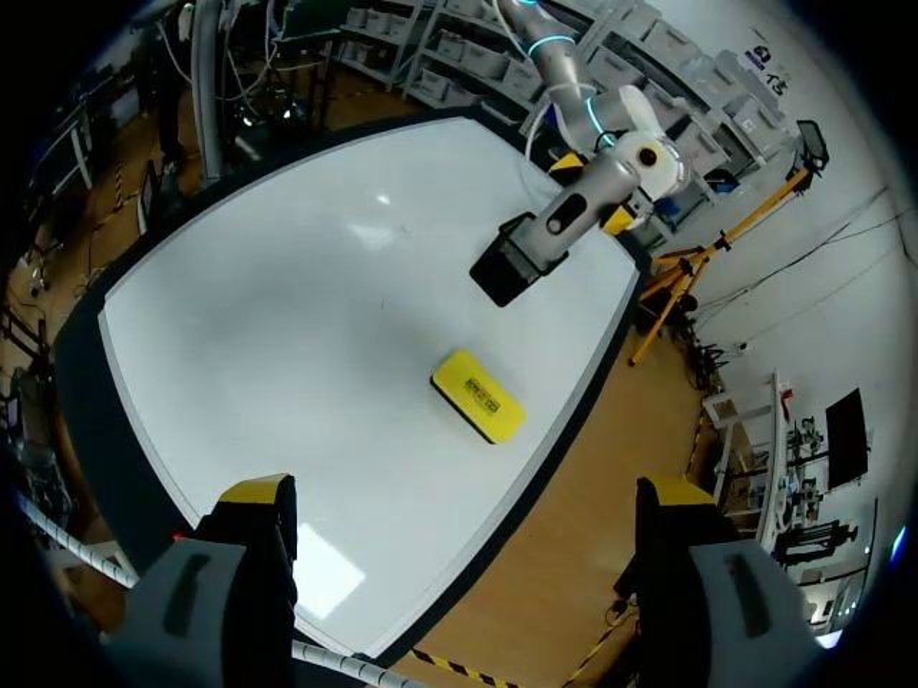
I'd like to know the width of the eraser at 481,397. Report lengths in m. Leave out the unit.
0.053
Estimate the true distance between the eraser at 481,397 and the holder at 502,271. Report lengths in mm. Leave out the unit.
160
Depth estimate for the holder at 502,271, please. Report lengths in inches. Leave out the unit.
14.6
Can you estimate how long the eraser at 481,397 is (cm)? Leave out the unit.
11.2
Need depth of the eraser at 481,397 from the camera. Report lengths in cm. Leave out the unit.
32.4
